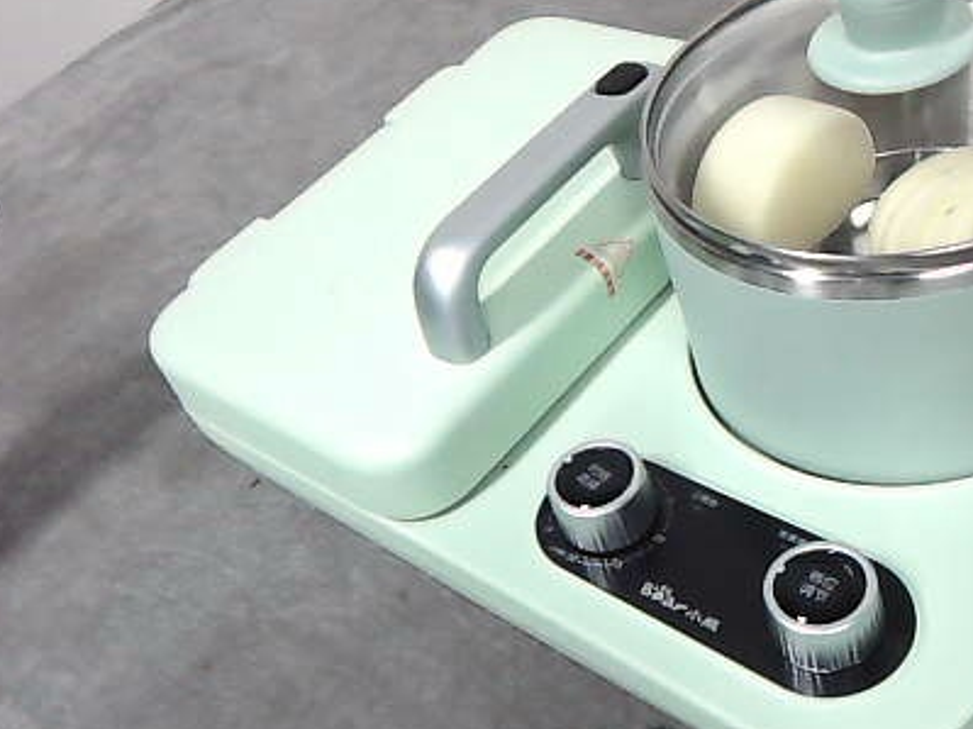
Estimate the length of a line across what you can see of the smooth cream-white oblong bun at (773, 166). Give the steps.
Real span ≈ 5.7 cm
Edge pixels: (708, 145), (863, 196)
Span in the image = √((863 - 708)² + (196 - 145)²) = 163 px
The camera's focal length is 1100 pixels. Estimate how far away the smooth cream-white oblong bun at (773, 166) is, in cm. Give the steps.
Depth = focal length × real span / span in the image = 1100 × 5.7 / 163 = 38.5 cm
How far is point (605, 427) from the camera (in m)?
0.393
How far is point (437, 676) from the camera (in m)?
0.408
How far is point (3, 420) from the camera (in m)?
0.564
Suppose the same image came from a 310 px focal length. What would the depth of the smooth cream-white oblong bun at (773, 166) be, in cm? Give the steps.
Depth = focal length × real span / span in the image = 310 × 5.7 / 163 = 10.8 cm
